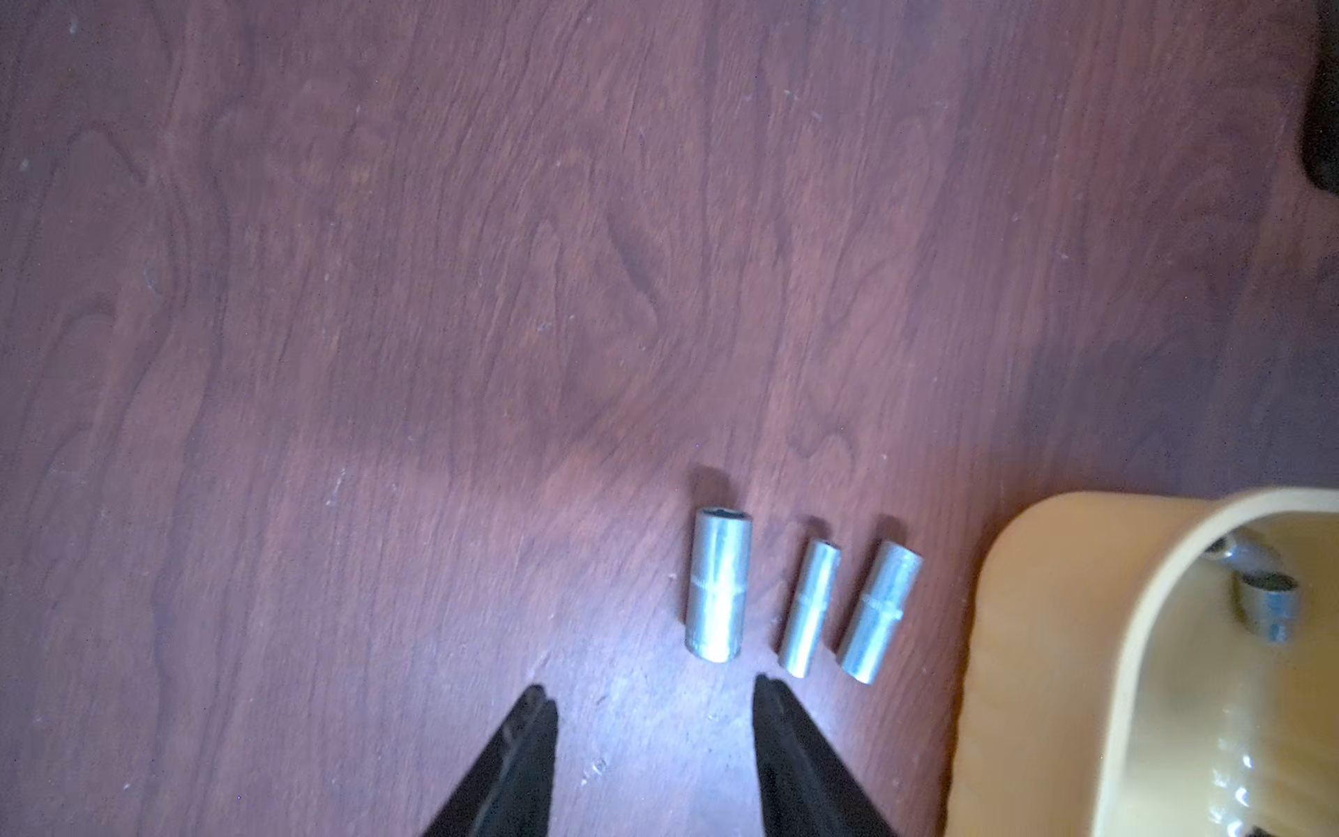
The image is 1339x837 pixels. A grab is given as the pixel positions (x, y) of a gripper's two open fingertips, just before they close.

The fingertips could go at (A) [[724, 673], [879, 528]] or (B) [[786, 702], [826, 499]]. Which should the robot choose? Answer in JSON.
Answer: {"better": "B", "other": "slips"}

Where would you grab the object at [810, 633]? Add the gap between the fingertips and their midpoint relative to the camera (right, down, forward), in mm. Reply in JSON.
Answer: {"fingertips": [[773, 708], [833, 492]], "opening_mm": 80, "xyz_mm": [54, 63, 177]}

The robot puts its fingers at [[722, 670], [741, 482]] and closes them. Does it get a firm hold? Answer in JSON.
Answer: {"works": true}

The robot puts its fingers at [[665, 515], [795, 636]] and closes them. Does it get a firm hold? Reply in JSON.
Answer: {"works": false, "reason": "blocked"}

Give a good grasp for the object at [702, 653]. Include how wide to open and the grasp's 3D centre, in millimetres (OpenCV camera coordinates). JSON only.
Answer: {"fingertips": [[656, 573], [768, 579]], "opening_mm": 42, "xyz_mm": [19, 52, 171]}

